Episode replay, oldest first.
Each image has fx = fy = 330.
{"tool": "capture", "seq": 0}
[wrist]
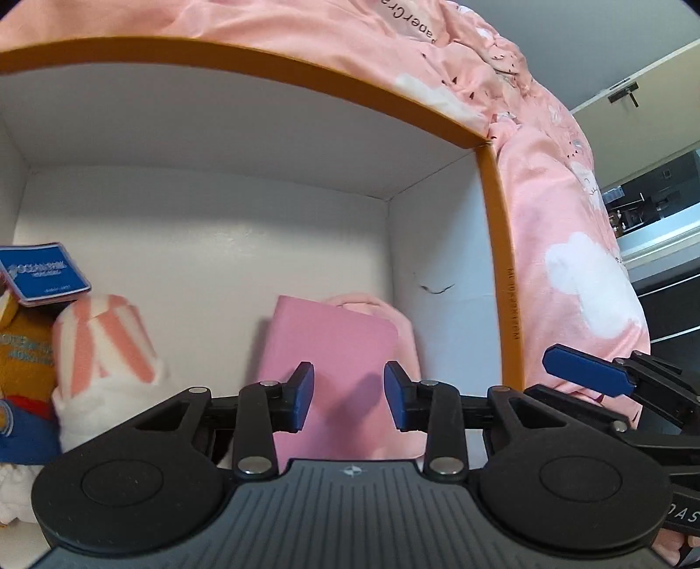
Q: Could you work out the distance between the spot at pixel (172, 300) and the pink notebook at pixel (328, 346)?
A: 3.9 inches
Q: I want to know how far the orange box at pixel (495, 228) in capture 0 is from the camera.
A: 7.1 inches
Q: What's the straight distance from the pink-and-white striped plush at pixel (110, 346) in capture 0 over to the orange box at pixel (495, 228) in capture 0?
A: 8.3 inches
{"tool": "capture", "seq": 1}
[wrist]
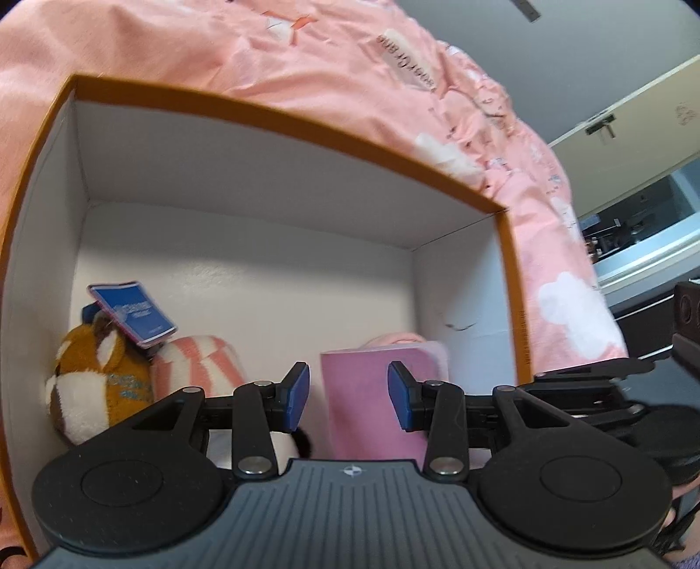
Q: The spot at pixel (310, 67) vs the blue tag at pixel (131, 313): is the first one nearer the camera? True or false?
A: false
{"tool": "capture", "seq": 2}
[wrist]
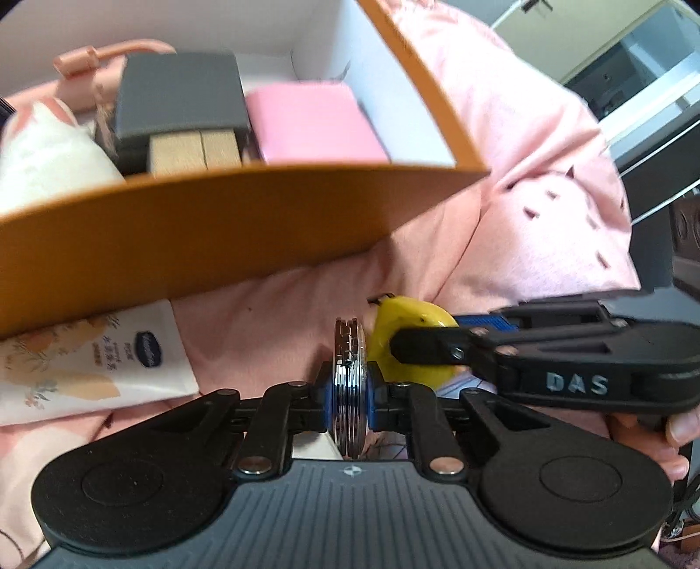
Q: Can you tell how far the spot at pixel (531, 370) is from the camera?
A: 3.8 inches
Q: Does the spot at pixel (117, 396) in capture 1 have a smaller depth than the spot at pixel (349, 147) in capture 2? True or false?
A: true
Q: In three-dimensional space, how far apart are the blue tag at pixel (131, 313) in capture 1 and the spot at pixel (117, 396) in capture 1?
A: 1.6 inches
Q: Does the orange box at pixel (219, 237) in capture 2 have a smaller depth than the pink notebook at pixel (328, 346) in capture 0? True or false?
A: true
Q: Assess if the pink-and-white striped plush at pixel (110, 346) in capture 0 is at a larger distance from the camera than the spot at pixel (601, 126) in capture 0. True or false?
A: false
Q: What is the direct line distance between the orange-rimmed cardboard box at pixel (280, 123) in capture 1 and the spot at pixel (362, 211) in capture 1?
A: 4.4 inches
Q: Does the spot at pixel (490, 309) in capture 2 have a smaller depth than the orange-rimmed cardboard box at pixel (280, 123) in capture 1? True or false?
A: false
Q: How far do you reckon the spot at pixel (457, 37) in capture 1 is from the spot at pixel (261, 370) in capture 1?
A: 83.0 inches
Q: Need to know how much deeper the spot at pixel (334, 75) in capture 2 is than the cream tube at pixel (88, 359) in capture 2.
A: 4.2 inches
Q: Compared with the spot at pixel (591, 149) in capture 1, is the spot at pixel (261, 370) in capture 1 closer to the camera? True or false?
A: true
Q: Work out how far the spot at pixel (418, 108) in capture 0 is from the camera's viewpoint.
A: 6.0 inches
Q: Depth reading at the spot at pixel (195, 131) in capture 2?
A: 5.2 inches
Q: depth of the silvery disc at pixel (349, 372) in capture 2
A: 4.9 inches
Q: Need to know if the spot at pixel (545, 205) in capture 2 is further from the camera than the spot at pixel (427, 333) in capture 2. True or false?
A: true
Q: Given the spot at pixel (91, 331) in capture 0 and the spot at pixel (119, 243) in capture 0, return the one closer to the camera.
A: the spot at pixel (91, 331) in capture 0
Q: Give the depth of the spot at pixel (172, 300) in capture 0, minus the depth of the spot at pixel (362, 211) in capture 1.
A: -2.5 inches
